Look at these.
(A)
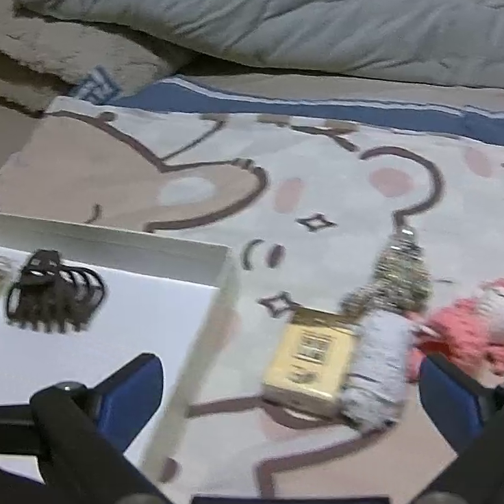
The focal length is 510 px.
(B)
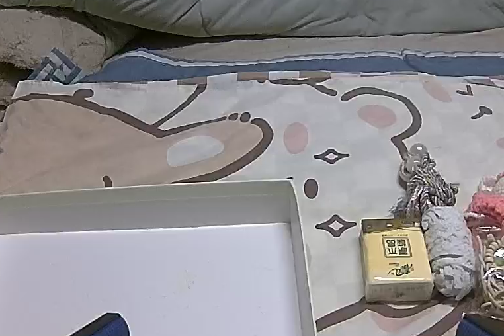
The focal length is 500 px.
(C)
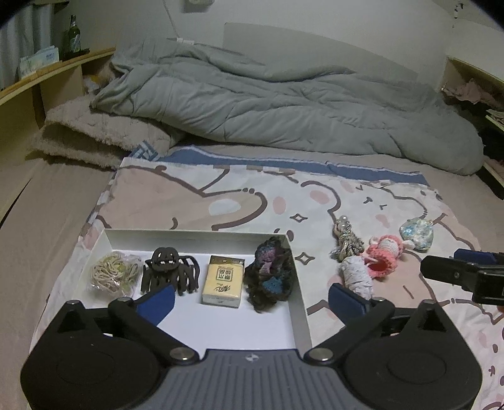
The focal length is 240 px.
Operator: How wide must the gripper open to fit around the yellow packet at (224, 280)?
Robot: about 5.3cm
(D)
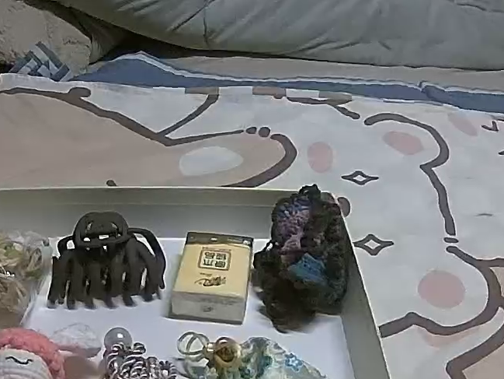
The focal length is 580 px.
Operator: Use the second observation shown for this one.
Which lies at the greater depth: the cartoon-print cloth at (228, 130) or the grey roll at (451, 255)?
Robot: the cartoon-print cloth
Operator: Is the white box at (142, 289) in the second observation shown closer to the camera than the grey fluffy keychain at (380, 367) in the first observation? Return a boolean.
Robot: false
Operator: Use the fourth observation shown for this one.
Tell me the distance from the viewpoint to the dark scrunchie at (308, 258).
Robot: about 41.3cm
